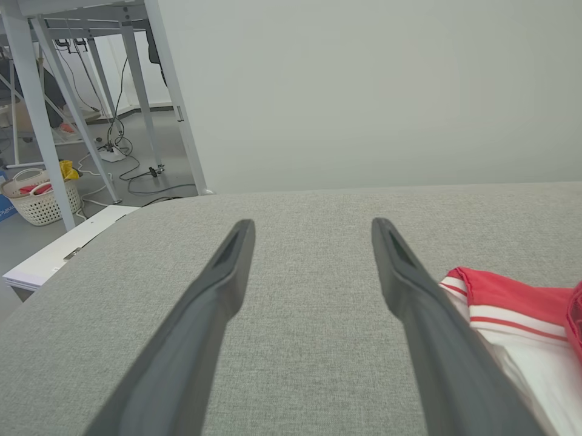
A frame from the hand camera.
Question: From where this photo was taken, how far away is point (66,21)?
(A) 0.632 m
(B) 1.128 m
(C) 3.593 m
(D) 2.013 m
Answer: B

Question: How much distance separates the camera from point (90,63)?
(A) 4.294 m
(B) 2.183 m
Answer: B

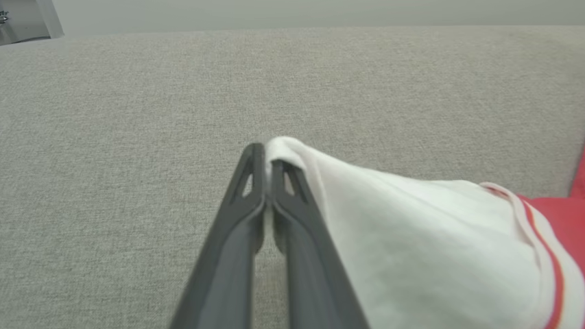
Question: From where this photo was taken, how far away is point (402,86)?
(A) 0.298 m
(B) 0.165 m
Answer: A

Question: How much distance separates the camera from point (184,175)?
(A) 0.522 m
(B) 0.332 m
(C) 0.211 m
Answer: C

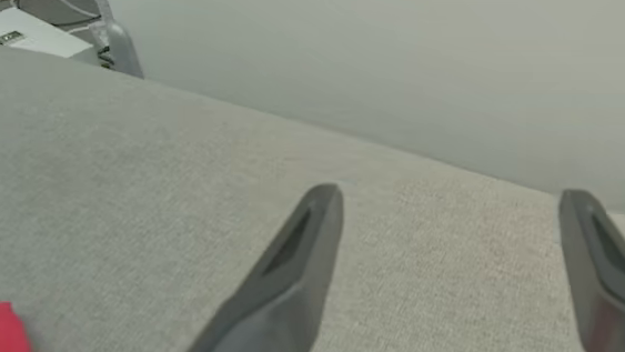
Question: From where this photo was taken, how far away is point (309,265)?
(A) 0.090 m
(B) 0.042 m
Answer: A

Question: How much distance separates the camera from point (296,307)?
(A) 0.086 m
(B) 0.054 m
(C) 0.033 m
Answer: A

